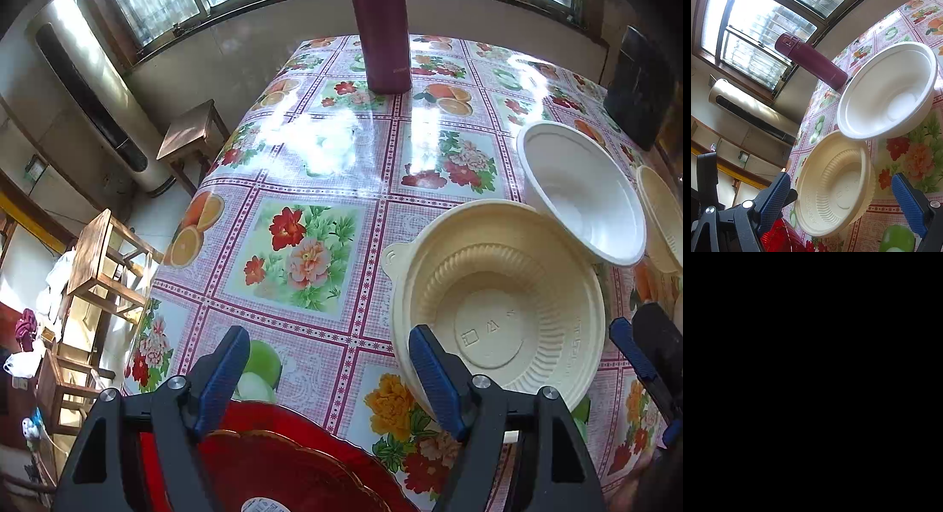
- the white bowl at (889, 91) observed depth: 20.5 cm
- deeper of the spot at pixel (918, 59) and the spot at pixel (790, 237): The spot at pixel (790, 237)
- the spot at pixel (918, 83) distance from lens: 15.8 cm
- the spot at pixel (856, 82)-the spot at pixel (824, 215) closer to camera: The spot at pixel (824, 215)
